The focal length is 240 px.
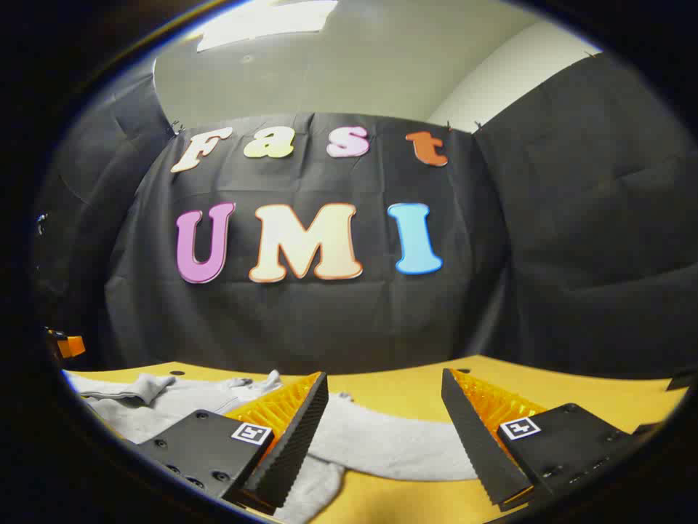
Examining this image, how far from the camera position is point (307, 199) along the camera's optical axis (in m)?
0.796

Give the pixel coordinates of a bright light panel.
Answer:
[259, 18]

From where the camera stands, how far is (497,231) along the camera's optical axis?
87.6 cm

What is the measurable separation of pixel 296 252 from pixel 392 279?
12.65 inches

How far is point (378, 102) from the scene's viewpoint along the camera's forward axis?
6.120 feet

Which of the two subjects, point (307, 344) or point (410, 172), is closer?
point (307, 344)

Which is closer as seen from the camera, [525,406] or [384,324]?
[525,406]

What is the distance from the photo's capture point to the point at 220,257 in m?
0.720

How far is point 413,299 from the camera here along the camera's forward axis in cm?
72.5

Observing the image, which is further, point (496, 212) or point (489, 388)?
point (496, 212)

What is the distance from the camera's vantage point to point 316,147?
0.870 metres

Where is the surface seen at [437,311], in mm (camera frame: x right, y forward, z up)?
(291, 722, -187)

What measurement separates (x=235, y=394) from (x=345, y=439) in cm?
31.8

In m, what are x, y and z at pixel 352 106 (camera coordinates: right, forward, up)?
(-0.037, 1.922, 1.821)

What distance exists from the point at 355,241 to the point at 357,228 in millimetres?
52

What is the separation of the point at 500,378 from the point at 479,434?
1.639 ft

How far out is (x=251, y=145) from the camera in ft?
2.755

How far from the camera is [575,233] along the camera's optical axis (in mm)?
520
